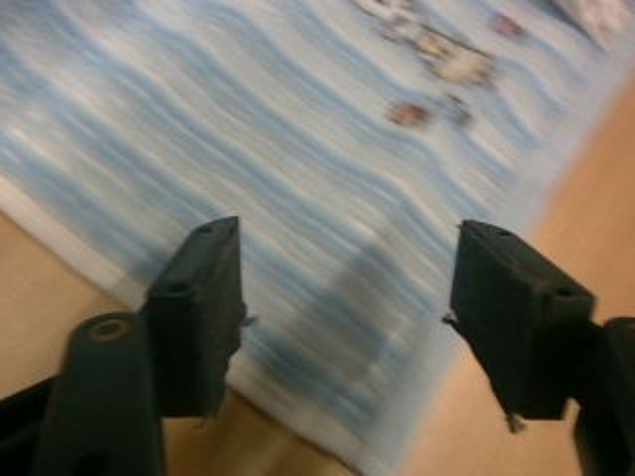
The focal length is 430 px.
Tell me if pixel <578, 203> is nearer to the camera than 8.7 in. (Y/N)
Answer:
Y
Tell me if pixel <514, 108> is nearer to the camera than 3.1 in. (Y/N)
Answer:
N
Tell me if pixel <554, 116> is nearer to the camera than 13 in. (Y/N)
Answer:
Y
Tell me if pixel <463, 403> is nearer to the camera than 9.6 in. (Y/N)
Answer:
Y
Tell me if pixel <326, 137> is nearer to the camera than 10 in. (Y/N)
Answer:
Y
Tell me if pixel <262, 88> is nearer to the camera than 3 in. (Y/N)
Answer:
N
